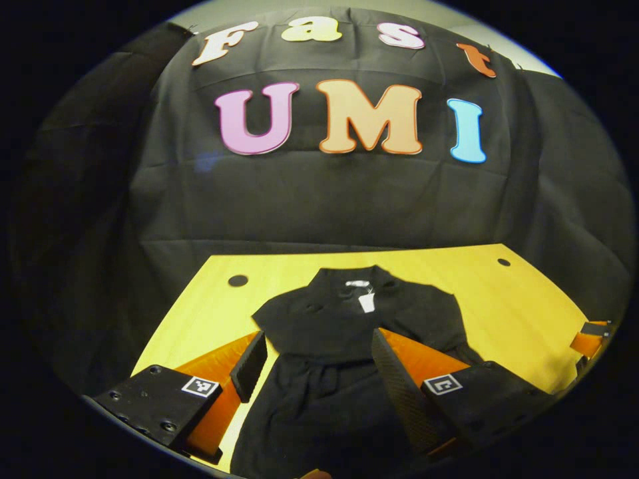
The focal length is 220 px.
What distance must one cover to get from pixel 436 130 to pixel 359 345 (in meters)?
0.692

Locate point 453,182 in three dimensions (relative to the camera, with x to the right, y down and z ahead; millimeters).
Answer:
(451, -219, 583)

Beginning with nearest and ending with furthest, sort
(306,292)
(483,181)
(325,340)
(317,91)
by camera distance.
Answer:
(325,340)
(306,292)
(317,91)
(483,181)

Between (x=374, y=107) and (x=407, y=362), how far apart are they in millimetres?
665

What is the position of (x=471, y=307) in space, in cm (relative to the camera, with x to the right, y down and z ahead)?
(31.6, 15.8, 33.3)

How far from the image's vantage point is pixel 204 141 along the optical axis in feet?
1.787

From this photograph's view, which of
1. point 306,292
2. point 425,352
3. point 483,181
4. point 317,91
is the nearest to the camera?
point 425,352

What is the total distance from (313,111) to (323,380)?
0.687 meters

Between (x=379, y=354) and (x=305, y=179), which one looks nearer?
(x=379, y=354)

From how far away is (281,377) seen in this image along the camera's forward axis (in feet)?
0.703

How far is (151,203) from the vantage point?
23.39 inches

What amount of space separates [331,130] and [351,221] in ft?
1.065

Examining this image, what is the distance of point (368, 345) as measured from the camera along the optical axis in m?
0.258

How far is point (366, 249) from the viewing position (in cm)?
69.8

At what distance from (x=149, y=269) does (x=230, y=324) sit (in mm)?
633

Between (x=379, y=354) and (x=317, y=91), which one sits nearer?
(x=379, y=354)

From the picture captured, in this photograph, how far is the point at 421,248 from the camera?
27.07 inches

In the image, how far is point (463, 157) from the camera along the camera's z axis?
53.7cm

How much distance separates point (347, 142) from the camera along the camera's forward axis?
0.548 metres

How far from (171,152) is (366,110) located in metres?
0.666

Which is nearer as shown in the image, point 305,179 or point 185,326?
point 185,326

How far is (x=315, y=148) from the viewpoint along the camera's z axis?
558mm

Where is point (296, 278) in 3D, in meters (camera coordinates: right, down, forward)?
(-0.051, 0.098, 0.457)
